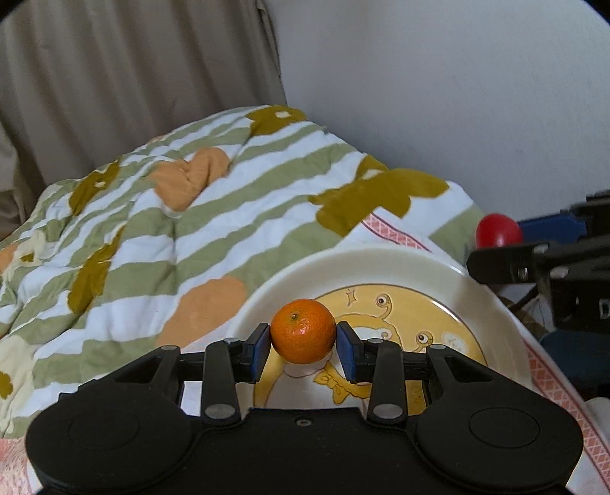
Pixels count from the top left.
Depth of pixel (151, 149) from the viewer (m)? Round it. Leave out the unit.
0.83
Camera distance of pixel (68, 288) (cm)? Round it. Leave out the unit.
47
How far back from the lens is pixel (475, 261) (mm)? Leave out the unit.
121
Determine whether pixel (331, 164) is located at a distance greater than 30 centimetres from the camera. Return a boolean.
True
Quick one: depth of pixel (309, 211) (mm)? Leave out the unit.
469
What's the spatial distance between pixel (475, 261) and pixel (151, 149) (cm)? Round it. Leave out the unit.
102
